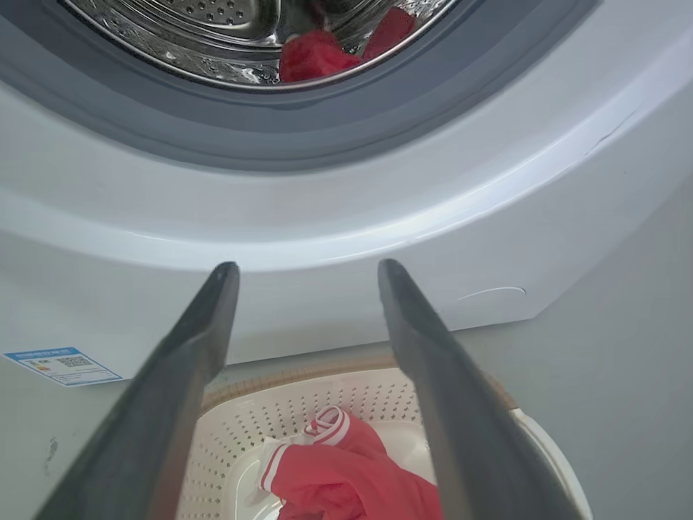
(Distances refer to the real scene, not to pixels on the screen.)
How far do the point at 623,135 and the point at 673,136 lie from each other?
0.132 feet

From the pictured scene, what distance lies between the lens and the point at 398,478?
306mm

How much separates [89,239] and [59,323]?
124 mm

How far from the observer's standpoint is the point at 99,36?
0.204 meters

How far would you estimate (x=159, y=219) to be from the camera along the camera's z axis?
0.239m

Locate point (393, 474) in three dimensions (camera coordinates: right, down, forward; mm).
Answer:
(39, 182, 307)

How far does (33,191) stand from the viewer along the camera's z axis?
199mm

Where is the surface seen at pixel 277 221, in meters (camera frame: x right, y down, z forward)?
(-0.052, -0.029, 0.264)

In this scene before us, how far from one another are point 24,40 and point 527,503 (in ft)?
0.768

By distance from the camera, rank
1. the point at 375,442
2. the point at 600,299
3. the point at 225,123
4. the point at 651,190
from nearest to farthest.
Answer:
the point at 225,123 < the point at 651,190 < the point at 375,442 < the point at 600,299

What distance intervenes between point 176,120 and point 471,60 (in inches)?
6.81

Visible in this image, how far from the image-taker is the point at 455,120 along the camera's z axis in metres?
0.220

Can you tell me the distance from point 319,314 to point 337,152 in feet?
0.606

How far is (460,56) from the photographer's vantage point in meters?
0.216

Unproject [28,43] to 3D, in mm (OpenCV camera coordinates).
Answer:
(-144, -99, 142)

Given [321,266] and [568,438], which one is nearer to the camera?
[321,266]

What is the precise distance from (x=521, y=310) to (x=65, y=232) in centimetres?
46.0

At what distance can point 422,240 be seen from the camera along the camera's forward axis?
0.285m

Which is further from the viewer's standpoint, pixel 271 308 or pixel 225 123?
pixel 271 308

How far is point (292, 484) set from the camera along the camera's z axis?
311 mm

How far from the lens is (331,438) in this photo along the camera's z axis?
0.367 meters

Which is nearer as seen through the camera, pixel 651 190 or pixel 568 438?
pixel 651 190

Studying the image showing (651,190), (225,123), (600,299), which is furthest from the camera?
(600,299)
